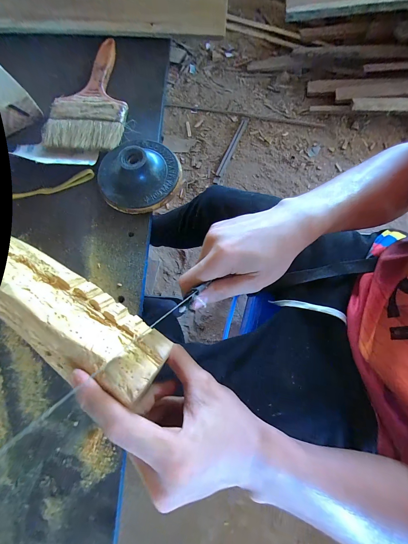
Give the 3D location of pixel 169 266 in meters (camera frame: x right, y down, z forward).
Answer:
(-0.154, -0.022, 1.021)

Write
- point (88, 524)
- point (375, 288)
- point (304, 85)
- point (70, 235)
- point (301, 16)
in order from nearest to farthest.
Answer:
1. point (88, 524)
2. point (70, 235)
3. point (375, 288)
4. point (301, 16)
5. point (304, 85)

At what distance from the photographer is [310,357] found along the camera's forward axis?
352 millimetres

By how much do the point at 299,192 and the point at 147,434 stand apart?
1202mm

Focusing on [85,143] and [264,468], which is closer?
[264,468]

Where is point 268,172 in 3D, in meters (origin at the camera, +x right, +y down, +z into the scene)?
(0.322, -0.495, 1.142)

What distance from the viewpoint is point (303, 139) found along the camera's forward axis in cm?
118.7

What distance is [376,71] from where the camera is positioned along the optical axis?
1130 millimetres

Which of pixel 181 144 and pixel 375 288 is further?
pixel 181 144

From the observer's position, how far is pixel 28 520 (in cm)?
17.7

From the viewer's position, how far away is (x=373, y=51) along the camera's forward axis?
1089mm

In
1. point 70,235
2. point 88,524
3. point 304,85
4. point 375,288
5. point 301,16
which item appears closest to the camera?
point 88,524

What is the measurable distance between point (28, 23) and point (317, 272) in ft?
1.867

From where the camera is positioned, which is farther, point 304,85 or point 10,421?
point 304,85

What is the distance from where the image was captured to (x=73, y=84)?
1.311 ft

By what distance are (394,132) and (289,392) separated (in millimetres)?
1424

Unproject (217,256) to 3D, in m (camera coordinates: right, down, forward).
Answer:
(0.012, -0.014, 0.199)

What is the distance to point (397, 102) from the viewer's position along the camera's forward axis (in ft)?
3.603

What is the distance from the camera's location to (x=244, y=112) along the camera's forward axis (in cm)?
126.7

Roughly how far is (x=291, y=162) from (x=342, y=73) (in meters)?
0.566

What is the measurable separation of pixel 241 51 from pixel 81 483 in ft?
6.334

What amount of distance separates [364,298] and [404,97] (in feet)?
4.384

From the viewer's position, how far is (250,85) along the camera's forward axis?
1345mm
